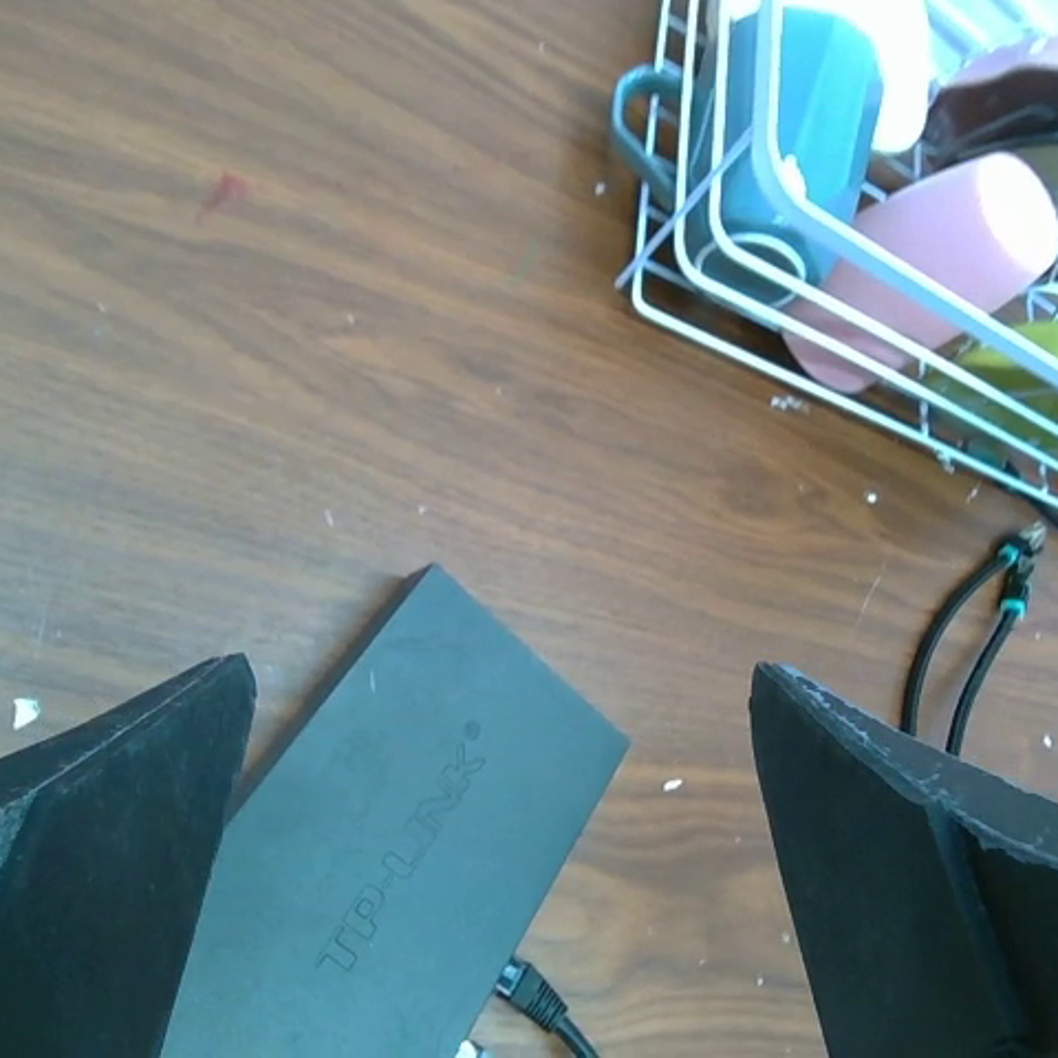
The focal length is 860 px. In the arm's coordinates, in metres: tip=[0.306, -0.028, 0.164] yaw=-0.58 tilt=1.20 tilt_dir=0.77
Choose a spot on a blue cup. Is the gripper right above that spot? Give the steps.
Blue cup: pixel (832, 87)
Spot straight below the gripper: (300, 730)
Error right in the image ≈ 0.175 m
Error up in the image ≈ 0.260 m
Image right, in the arm's axes = (cos(yaw), sin(yaw)) = (cos(-0.58), sin(-0.58)) = (0.836, -0.548)
Image up, in the arm's axes = (-sin(yaw), cos(yaw)) = (0.548, 0.836)
Move = error right × image right + error up × image up = 0.175 × (0.836, -0.548) + 0.260 × (0.548, 0.836) = (0.289, 0.121) m
New position = tip + move = (0.306, -0.028) + (0.289, 0.121) = (0.595, 0.093) m
Length of the move = √(0.289² + 0.121²) = 0.313 m
Lined up (within 0.02 m)? 0.313 ≥ 0.02, so no
